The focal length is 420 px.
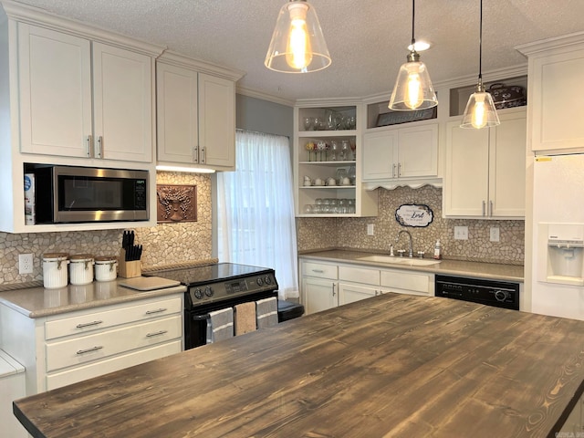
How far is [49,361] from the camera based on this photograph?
84.7 inches

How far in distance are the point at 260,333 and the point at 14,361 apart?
4.98 ft

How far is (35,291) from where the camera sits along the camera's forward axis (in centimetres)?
253

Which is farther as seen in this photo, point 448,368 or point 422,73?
point 422,73

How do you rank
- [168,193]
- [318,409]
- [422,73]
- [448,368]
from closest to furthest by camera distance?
[318,409]
[448,368]
[422,73]
[168,193]

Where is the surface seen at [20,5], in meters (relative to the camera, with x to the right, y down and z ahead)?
(-1.41, -1.11, 2.21)

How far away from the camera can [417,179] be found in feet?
12.7

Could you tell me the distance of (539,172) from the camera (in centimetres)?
268

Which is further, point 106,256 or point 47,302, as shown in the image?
point 106,256

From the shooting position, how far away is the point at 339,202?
4.45 metres

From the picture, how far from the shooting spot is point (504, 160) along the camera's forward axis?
328cm

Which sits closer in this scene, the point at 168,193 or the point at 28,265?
the point at 28,265

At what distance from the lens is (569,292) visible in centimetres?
256

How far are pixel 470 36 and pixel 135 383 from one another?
8.61ft

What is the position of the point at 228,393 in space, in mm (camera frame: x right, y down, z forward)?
(-176, 484, 1174)

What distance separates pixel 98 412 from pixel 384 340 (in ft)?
3.29

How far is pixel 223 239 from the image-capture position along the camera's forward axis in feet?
12.1

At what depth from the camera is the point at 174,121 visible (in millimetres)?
3029

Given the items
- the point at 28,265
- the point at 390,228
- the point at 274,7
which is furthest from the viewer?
the point at 390,228

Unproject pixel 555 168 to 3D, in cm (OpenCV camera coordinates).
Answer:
(162, -31, 262)

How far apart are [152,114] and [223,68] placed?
73 cm

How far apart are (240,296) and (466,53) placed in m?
2.31

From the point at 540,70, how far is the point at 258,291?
95.6 inches
